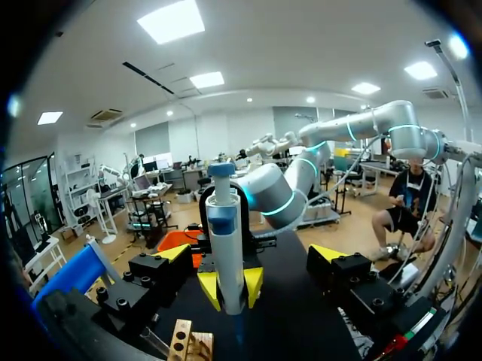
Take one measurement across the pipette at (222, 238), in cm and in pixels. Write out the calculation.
True span ≈ 2.3 cm
Endpoints: (210, 239), (242, 238)
Span in the image = √((242 - 210)² + (239 - 238)²) = 32 px
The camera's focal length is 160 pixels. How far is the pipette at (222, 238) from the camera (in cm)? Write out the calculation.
Depth = focal length · true span / span in the image = 160 · 2.3 / 32 = 11.5 cm
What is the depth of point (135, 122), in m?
3.736
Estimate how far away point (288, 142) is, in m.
1.613
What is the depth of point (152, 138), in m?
4.921
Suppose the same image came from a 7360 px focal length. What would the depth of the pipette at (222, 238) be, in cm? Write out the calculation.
Depth = focal length · true span / span in the image = 7360 · 2.3 / 32 = 529.0 cm
